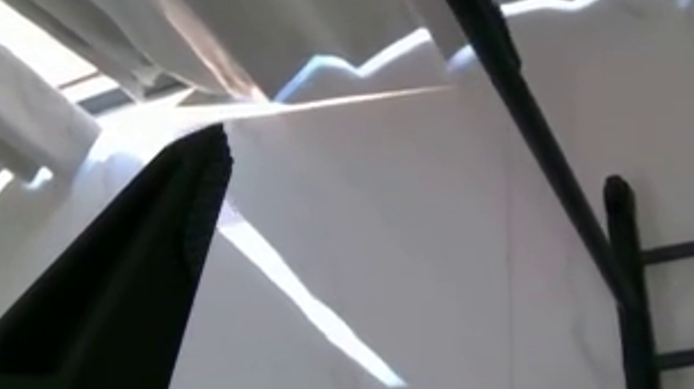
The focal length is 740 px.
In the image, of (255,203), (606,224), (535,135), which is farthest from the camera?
(255,203)

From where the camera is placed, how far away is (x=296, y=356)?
1135 millimetres

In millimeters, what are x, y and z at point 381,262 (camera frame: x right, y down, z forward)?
(57, 105, 1155)

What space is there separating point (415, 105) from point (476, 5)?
78.2 centimetres

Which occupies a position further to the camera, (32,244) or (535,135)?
(32,244)

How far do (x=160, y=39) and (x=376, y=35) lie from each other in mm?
425

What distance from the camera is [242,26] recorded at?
140.3 cm

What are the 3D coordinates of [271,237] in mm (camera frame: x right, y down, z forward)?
(-124, 74, 1313)

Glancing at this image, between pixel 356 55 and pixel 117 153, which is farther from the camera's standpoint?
pixel 117 153

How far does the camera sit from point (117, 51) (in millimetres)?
1571

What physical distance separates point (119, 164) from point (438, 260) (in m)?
0.84

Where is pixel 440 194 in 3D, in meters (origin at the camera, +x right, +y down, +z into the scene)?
(0.151, 0.000, 1.173)

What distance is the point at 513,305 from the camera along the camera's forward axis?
3.267ft

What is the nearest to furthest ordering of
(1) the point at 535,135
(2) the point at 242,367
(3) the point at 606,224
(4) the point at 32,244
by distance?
(1) the point at 535,135
(3) the point at 606,224
(2) the point at 242,367
(4) the point at 32,244

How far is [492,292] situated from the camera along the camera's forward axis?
3.360 feet

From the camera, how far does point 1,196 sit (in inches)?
71.92

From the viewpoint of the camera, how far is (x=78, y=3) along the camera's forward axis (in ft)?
4.82

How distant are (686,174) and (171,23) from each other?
95.7 cm

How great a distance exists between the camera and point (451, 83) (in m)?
1.30

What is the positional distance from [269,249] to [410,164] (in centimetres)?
28.1

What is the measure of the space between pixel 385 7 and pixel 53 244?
85.1 centimetres

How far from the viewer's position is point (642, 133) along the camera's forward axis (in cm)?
104.0

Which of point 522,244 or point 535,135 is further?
point 522,244
